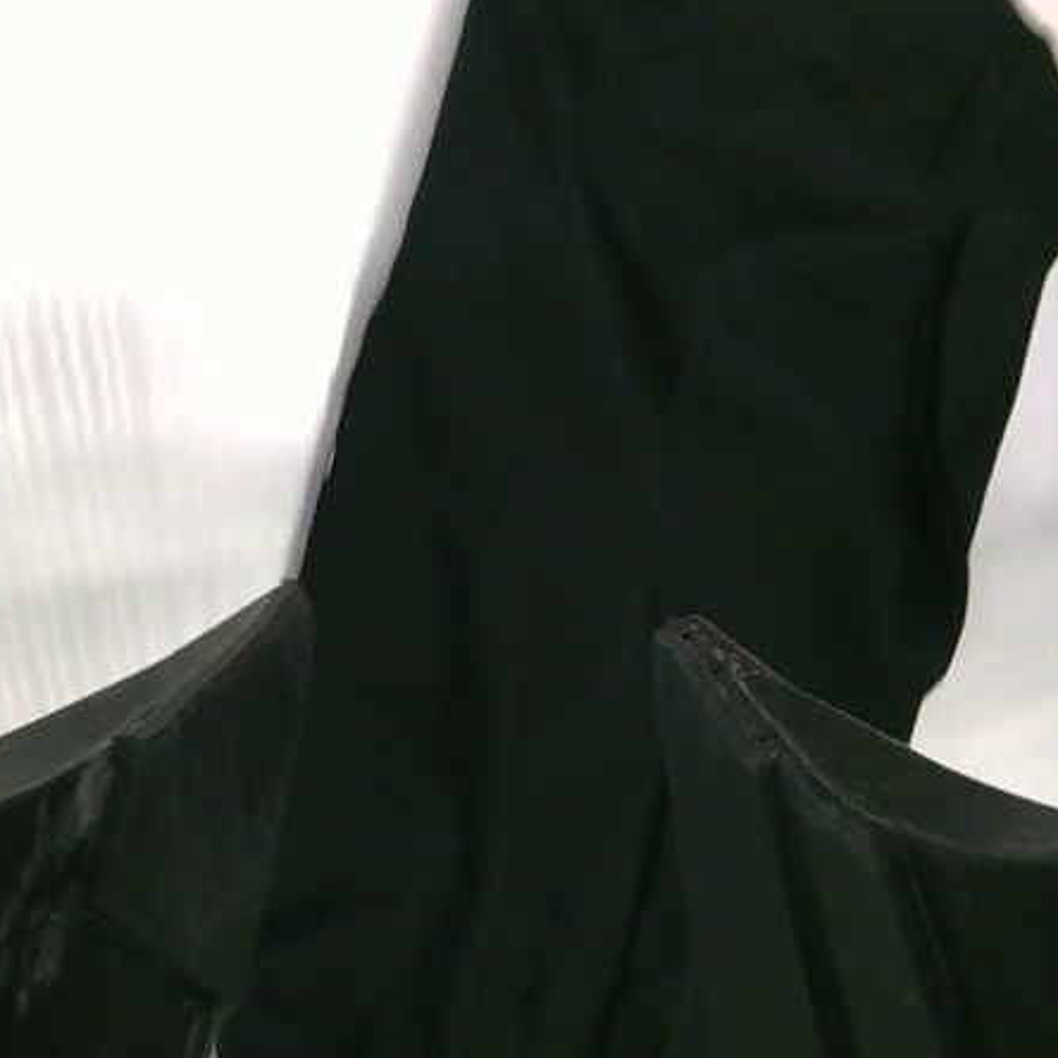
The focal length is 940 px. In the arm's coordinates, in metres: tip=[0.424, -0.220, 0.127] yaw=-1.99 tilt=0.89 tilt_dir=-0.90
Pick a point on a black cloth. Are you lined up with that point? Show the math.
Black cloth: at (699, 296)
Spot straight below the gripper: (288, 555)
Error right in the picture ≈ 0.123 m
Error up in the picture ≈ 0.071 m
Picture right, in the arm's axes = (cos(yaw), sin(yaw)) = (cos(-1.99), sin(-1.99)) = (-0.407, -0.913)
Picture up, in the arm's axes = (-sin(yaw), cos(yaw)) = (0.913, -0.407)
Move = error right · picture right + error up · picture up = 0.123 · (-0.407, -0.913) + 0.071 · (0.913, -0.407) = (0.015, -0.141) m
Target = tip + move = (0.424, -0.220) + (0.015, -0.141) = (0.439, -0.361) m
Distance to move = √(0.015² + (-0.141)²) = 0.142 m
Lined up (within 0.02 m)? 0.142 ≥ 0.02, so no
